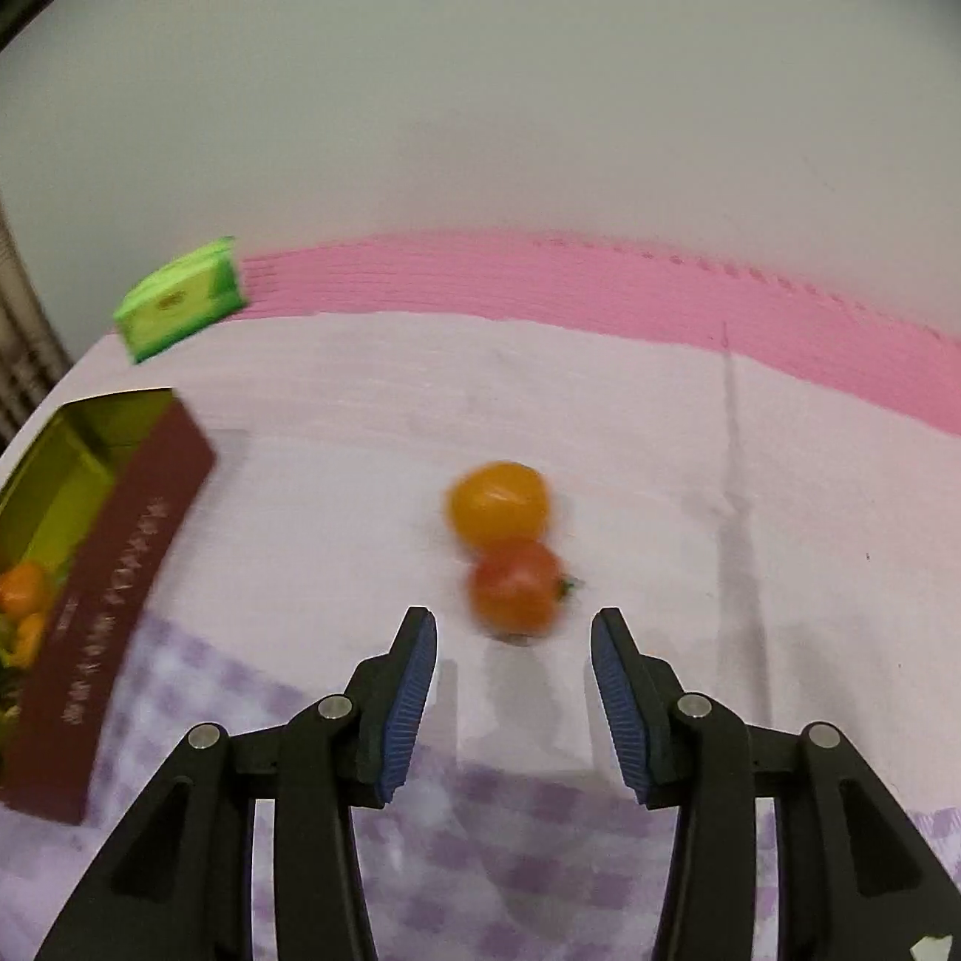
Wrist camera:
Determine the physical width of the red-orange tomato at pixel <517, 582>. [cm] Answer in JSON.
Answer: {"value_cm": 3.0}
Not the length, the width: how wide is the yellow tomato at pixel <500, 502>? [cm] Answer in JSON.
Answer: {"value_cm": 3.7}
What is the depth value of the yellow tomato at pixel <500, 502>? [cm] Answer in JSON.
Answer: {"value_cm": 15.7}
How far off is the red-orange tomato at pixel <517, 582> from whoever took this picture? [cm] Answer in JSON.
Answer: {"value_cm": 14.0}
